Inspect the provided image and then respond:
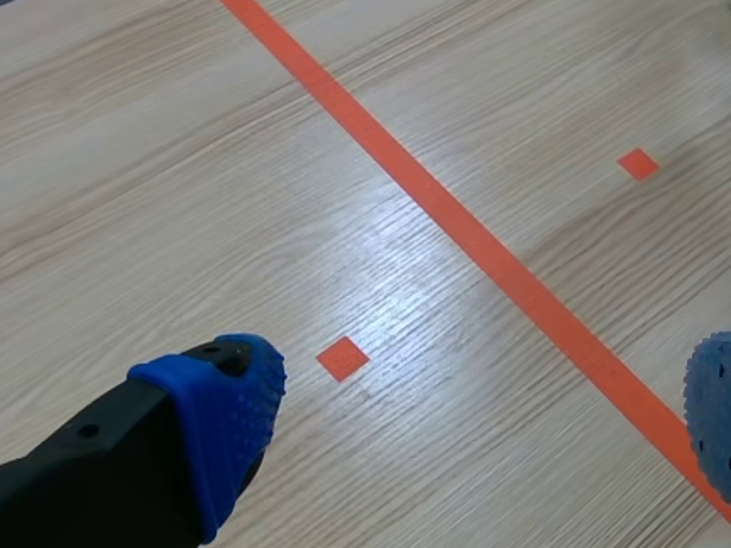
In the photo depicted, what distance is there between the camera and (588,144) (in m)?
0.411

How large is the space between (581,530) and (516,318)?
0.113 metres

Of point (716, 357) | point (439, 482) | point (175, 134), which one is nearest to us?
point (716, 357)

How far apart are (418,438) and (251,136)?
226 millimetres

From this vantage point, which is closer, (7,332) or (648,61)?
(7,332)

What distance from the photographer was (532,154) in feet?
1.346

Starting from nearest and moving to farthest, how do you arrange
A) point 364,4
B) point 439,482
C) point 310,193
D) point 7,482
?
point 7,482
point 439,482
point 310,193
point 364,4

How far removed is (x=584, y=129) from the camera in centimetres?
41.9

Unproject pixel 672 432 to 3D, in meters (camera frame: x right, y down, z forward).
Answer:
(0.149, 0.077, 0.305)

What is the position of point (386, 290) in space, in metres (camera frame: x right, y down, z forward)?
(0.012, 0.009, 0.364)

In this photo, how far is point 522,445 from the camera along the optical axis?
309mm

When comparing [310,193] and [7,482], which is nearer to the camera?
[7,482]

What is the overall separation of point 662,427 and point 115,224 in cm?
32.2

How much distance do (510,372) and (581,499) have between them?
72mm

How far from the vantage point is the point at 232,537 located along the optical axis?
0.977 ft

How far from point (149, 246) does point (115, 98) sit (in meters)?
0.128

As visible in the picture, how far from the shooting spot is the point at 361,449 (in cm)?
31.5

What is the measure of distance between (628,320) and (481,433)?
0.336 ft

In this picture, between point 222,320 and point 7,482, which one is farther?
point 222,320

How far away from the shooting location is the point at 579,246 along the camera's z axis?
0.370 metres

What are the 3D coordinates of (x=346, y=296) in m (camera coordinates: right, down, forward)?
(-0.010, 0.013, 0.364)

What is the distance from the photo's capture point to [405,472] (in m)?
0.307

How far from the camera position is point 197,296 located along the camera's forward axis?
37.2cm
